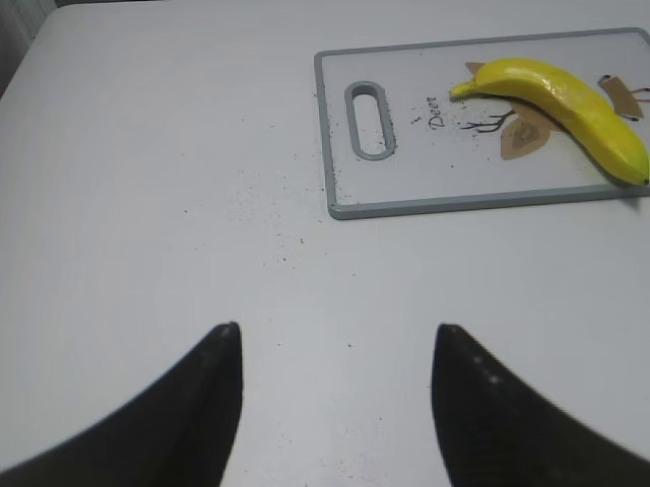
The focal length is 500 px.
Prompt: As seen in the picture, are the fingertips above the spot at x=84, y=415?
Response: yes

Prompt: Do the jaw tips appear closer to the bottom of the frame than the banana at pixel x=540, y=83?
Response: yes

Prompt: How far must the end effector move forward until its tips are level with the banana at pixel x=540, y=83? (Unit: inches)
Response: approximately 14.6 in

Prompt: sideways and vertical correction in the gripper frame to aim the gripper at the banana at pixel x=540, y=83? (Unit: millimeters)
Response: 188 mm to the right / 36 mm up

